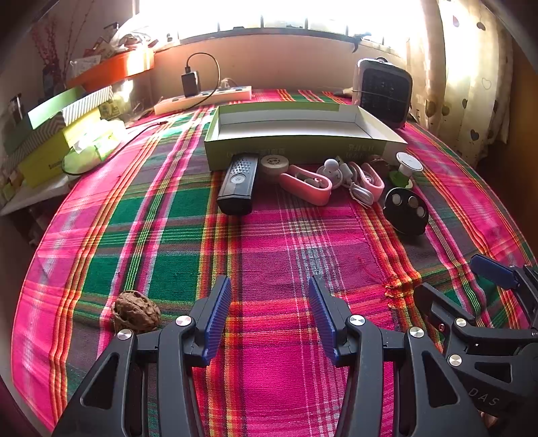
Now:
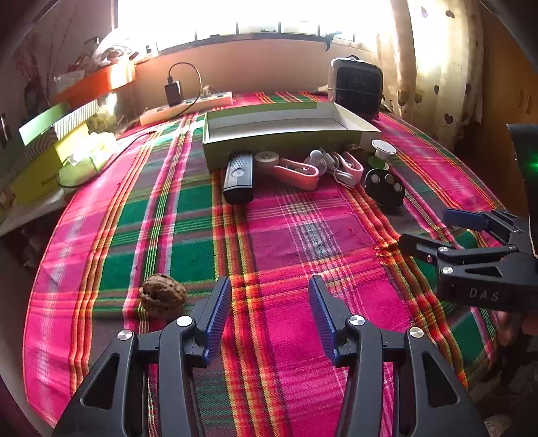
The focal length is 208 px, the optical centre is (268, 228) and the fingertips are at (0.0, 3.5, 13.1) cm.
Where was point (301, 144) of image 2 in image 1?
[317, 150]
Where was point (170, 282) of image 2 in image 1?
[142, 303]
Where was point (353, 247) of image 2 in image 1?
[360, 283]
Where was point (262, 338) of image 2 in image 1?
[235, 379]
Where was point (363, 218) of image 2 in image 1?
[377, 246]
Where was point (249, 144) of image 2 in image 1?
[259, 145]
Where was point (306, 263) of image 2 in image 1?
[300, 298]
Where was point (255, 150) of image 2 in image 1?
[264, 153]
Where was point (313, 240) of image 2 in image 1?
[314, 269]
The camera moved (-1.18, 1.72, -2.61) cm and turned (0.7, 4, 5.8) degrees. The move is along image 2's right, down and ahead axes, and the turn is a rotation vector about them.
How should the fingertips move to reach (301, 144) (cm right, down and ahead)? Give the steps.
In image 1: (317, 150)
Lens distortion: small
Corrected for the turn = (317, 150) rotated by (-0.7, -4, -5.8) degrees = (294, 150)
Shift in x = 294 - 301 = -7 px, too small to triangulate
Estimated depth ≈ 23.5 cm
Right of the camera ≈ 3.9 cm
Down from the camera ≈ -10.1 cm
From the fingertips = (right, down, depth) - fingertips = (3.9, -10.1, 23.5) - (0.0, 3.5, 13.1) = (3.9, -13.6, 10.4) cm
Would closing now pinch that exact spot? no
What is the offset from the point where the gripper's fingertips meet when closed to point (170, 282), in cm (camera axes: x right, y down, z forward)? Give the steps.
In image 1: (142, 303)
Lens distortion: too large to triangulate
Estimated depth ≈ 11.5 cm
Right of the camera ≈ -6.1 cm
Down from the camera ≈ 3.3 cm
From the fingertips = (right, down, depth) - fingertips = (-6.1, 3.3, 11.5) - (0.0, 3.5, 13.1) = (-6.1, -0.2, -1.6) cm
Would closing now pinch that exact spot? no
